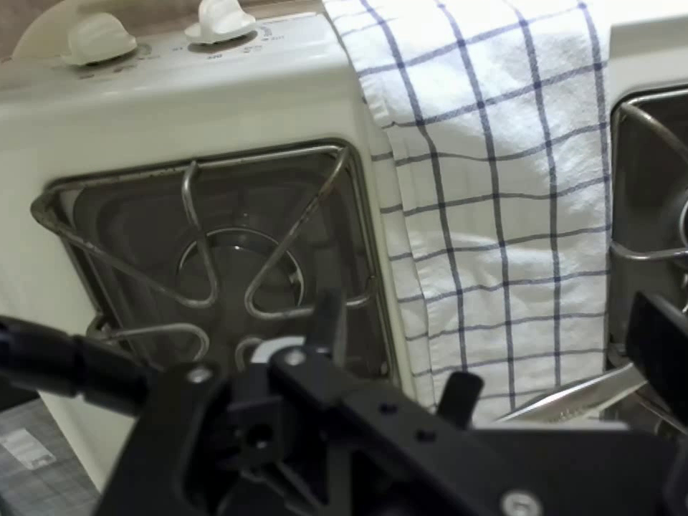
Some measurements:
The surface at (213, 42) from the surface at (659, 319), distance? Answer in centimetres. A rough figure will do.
33
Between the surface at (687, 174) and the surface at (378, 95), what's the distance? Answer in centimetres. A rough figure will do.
24
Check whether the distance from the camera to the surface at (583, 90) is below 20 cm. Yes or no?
No.
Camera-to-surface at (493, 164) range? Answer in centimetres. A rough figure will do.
34
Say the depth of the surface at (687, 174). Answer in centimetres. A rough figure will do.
37
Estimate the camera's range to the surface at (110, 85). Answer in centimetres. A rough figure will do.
35
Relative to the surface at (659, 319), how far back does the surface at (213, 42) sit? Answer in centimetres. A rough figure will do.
23
